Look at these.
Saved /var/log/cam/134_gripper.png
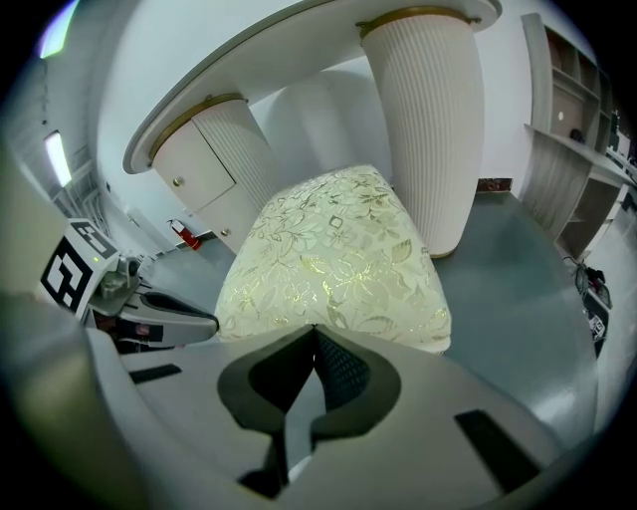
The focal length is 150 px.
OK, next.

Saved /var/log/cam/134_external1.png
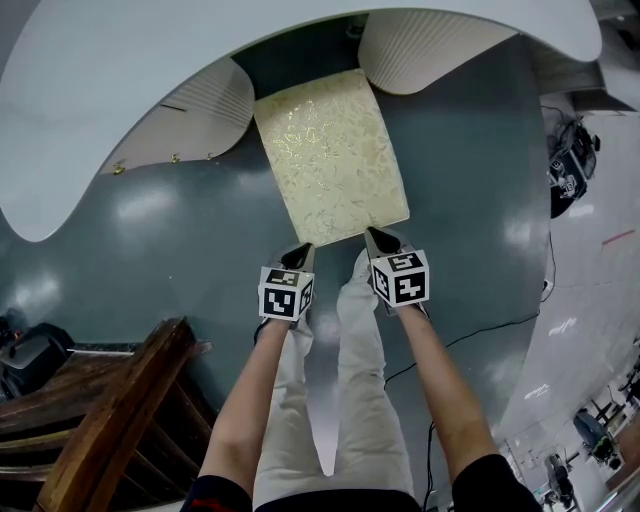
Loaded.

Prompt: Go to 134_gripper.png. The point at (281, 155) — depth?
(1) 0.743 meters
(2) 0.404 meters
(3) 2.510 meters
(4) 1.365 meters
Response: (1) 0.743 meters

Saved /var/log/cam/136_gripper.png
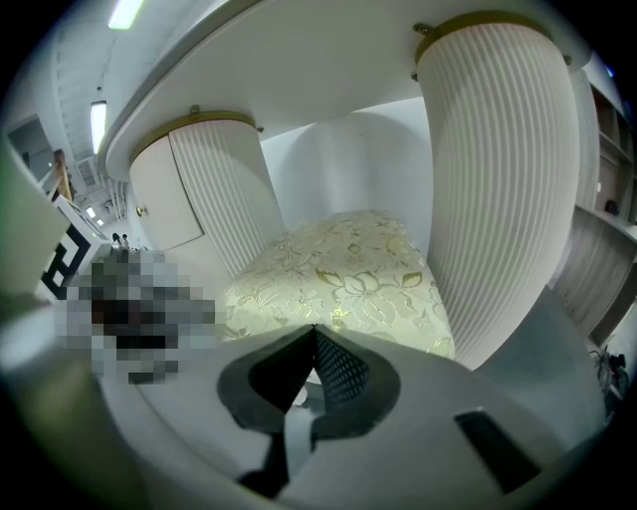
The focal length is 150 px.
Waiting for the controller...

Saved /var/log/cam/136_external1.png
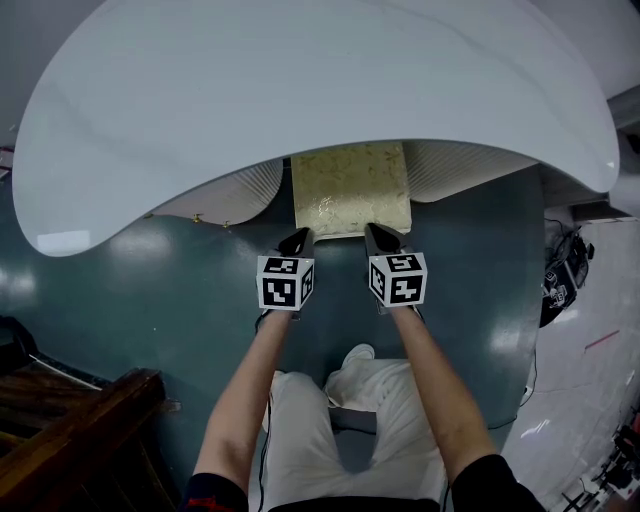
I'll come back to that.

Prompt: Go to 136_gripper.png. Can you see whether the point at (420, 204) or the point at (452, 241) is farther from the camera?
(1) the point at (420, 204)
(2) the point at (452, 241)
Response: (1) the point at (420, 204)

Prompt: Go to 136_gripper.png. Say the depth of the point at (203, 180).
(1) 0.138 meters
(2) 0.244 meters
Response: (2) 0.244 meters

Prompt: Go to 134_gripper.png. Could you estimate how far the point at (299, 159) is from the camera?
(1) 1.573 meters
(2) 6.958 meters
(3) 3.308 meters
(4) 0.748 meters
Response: (4) 0.748 meters

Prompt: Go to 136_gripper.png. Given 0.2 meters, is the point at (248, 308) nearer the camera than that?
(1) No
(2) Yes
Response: (2) Yes

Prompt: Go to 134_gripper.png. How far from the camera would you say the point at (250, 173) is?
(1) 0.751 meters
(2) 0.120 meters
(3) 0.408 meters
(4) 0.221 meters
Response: (3) 0.408 meters

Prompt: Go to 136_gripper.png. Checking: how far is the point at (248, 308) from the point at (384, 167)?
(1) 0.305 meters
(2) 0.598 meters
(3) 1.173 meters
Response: (2) 0.598 meters

